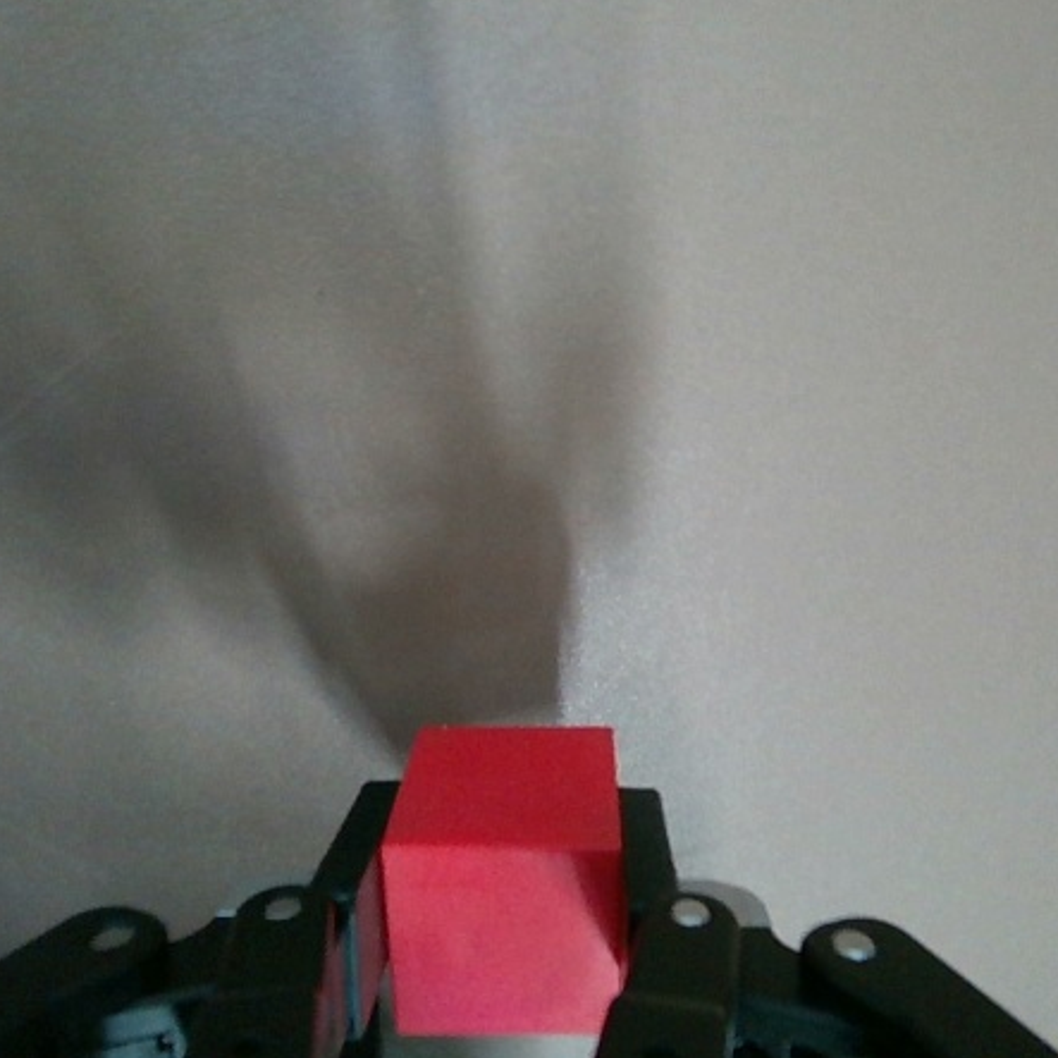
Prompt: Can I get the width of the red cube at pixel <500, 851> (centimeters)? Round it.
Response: About 3 cm.

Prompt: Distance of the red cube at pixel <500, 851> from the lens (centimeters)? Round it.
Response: About 13 cm.

